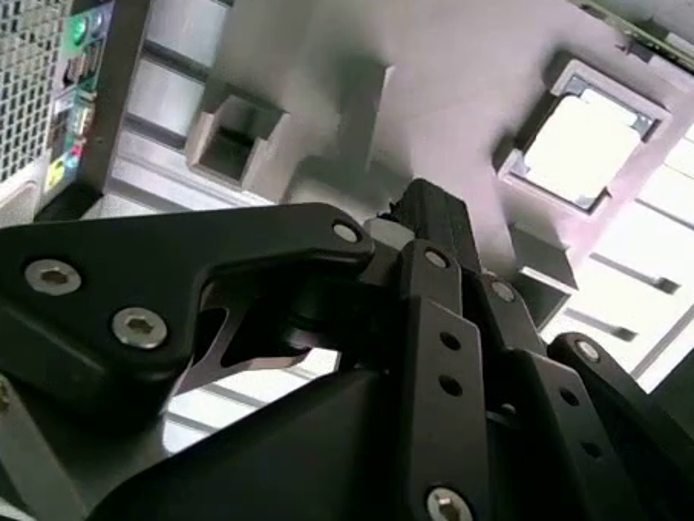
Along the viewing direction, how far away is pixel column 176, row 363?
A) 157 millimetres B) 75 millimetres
B
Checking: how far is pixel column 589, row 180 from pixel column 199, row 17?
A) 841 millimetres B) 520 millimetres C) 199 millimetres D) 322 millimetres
C
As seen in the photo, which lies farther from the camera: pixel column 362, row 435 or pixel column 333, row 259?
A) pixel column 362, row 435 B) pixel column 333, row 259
B
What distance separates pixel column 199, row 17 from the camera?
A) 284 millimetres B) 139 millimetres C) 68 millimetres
A
